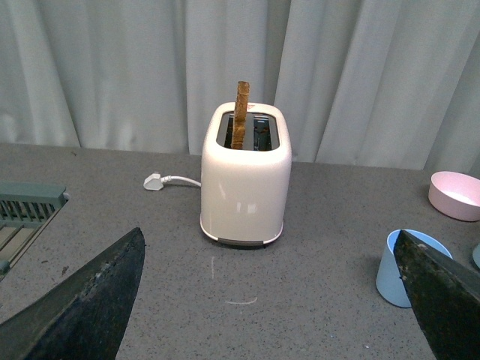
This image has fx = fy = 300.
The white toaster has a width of twelve centimetres.
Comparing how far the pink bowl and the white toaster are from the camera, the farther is the pink bowl.
